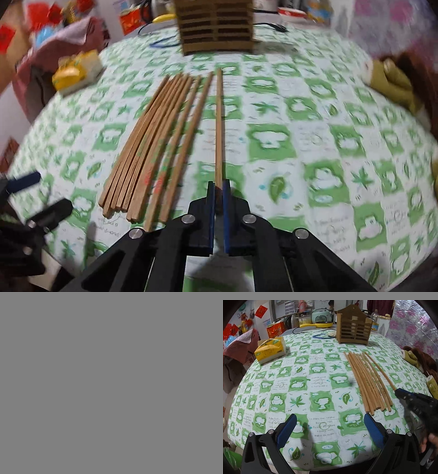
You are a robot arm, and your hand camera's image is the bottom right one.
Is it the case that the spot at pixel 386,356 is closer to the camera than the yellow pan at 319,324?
yes

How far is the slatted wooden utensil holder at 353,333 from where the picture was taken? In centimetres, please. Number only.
27.5

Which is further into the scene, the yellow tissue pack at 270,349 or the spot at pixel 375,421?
yellow tissue pack at 270,349

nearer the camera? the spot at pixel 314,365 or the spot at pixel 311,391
spot at pixel 311,391

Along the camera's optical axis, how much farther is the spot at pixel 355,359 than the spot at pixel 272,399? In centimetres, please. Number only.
9.1

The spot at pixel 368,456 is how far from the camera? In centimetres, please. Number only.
9.2

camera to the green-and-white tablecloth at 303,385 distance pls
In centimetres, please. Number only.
17.2

